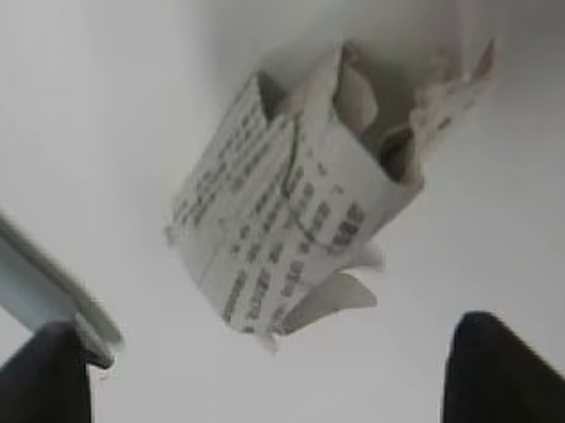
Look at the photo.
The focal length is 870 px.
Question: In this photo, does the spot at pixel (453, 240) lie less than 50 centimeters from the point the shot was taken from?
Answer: yes

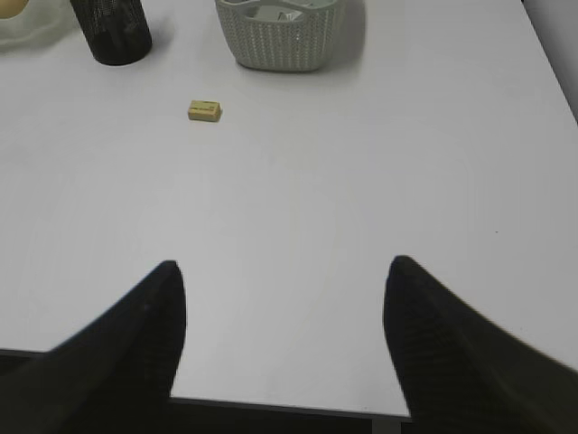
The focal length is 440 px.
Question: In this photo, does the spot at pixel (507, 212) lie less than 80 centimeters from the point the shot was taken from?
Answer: yes

